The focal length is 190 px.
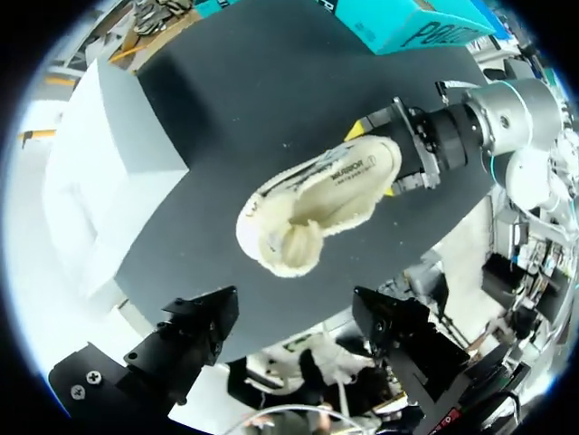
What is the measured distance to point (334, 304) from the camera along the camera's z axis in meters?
0.350

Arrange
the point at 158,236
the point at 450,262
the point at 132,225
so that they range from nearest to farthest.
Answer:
the point at 132,225 < the point at 158,236 < the point at 450,262

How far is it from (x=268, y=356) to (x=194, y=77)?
1773 millimetres

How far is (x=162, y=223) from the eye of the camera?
0.285 m

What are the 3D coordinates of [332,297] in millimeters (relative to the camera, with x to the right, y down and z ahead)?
(73, 144, 345)

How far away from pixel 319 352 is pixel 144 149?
1726 millimetres

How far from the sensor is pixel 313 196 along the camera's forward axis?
268 mm

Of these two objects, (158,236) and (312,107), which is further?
(158,236)

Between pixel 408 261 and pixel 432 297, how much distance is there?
88.8 centimetres

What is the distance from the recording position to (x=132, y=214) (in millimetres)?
209

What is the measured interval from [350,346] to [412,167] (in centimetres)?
100.7

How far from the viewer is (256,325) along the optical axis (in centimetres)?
35.5

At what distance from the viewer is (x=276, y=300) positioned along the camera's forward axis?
339 mm

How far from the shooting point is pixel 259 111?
25.0cm

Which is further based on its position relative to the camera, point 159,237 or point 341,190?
point 159,237

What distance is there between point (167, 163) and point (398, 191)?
13.31 inches

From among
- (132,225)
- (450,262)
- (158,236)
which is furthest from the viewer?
(450,262)

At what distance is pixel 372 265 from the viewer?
331mm

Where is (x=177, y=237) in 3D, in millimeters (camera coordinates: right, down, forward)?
(-208, 27, 295)

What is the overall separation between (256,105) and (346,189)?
0.186 metres

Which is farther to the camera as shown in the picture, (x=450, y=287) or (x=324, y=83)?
(x=450, y=287)

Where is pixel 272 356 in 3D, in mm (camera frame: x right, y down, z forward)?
(-187, 1137, 1335)

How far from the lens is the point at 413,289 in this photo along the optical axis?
88.4cm
